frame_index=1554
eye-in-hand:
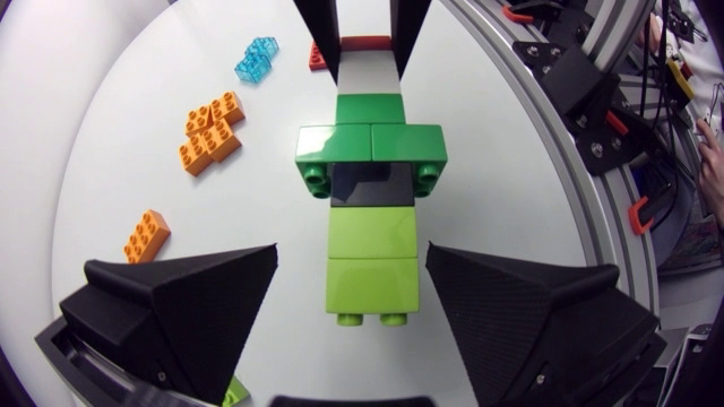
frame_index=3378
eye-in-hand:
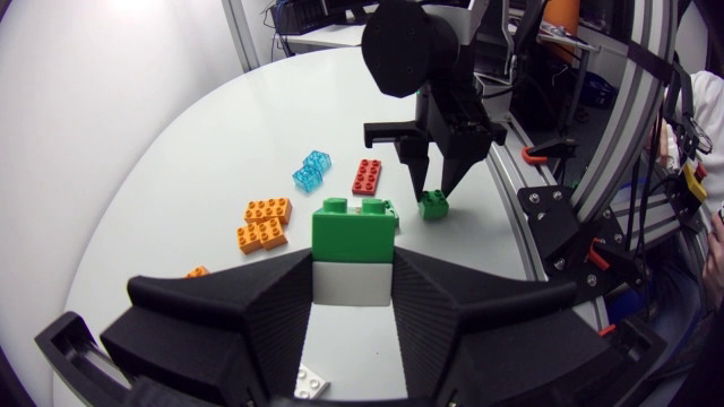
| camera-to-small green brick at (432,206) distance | 29.3 cm |
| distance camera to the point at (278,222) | 32.2 cm |
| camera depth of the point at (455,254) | 27.2 cm |
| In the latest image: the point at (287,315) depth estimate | 6.5 cm |
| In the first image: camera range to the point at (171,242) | 20.9 cm |
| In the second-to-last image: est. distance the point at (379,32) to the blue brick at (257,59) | 15.5 cm |
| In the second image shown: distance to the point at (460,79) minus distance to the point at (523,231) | -4.5 cm |
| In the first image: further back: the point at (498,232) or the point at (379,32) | the point at (379,32) |
